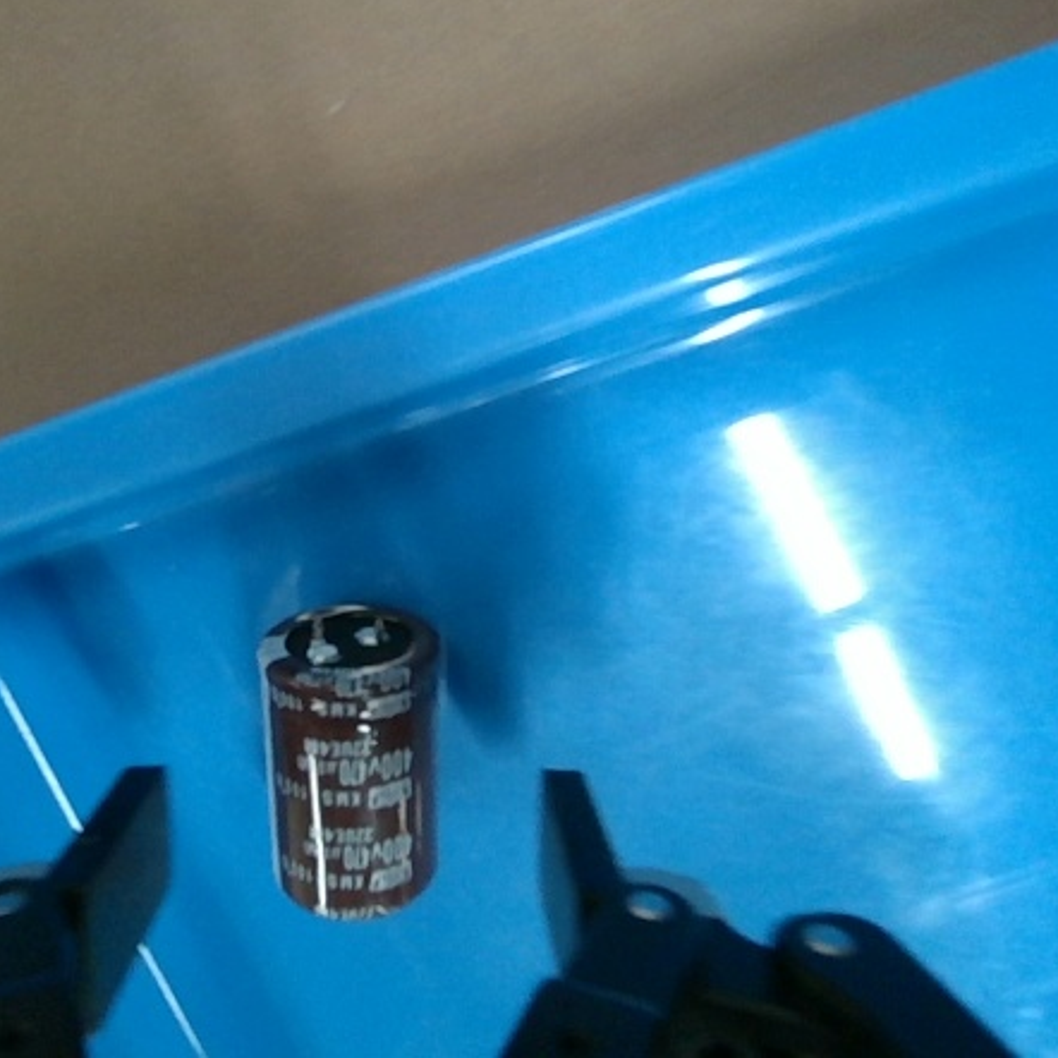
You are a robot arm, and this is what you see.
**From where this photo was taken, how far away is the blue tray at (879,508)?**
Around 15.3 centimeters

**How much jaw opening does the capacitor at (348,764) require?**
Around 2.6 centimeters

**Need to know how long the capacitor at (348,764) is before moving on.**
Around 5.1 centimeters

